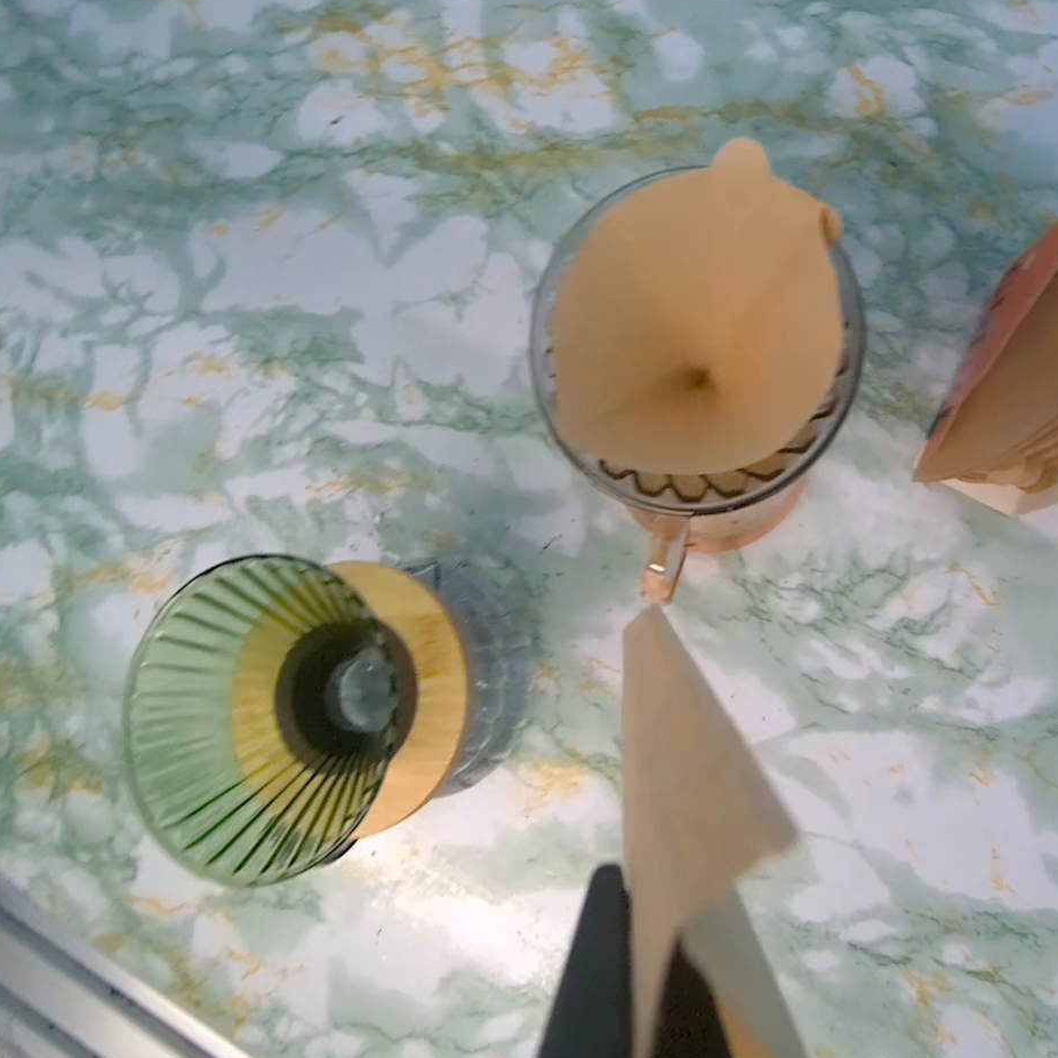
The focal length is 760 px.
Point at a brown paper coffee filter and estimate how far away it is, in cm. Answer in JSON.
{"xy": [694, 302], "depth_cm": 28.8}
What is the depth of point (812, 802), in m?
0.370
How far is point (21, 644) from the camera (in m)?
0.445
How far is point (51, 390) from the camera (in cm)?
47.4
